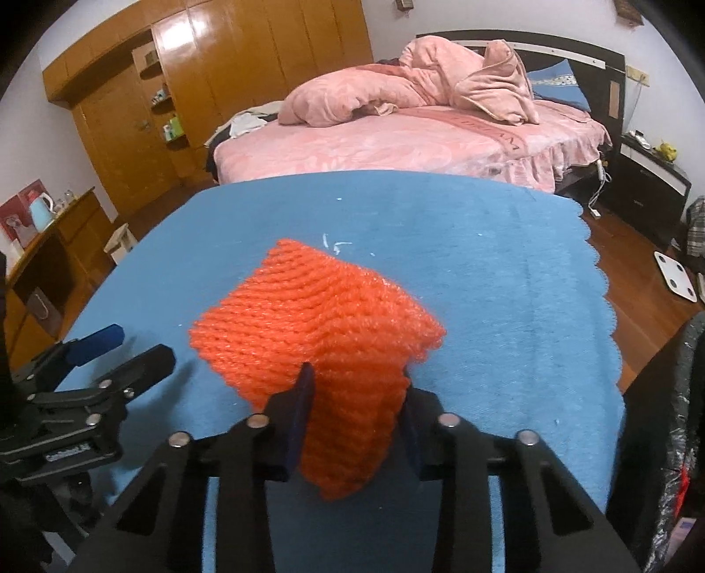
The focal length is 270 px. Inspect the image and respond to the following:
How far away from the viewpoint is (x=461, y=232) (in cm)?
19.7

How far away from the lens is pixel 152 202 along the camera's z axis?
249.4 centimetres

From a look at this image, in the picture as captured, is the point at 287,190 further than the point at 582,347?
Yes

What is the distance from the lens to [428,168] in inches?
18.52

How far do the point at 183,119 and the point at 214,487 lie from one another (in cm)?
307.2

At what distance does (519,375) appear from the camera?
0.12 meters

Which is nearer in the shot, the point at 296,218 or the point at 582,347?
the point at 582,347

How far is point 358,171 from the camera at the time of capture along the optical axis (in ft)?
0.99

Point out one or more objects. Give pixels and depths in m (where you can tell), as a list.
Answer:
- blue tablecloth [485,247]: 0.181 m
- orange foam net sleeve [317,318]

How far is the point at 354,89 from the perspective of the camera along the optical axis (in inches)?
26.33

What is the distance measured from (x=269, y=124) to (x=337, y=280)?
4.640ft

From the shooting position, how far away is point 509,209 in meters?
0.21

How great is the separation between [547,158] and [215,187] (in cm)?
94.2

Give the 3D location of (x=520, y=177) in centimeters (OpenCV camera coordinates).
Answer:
(47.0, -34.5, 59.7)

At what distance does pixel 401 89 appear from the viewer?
77.3 cm

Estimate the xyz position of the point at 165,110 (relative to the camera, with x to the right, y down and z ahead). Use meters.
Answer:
(-1.992, -2.014, 1.799)

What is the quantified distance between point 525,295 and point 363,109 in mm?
904

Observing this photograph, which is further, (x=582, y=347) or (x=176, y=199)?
(x=176, y=199)
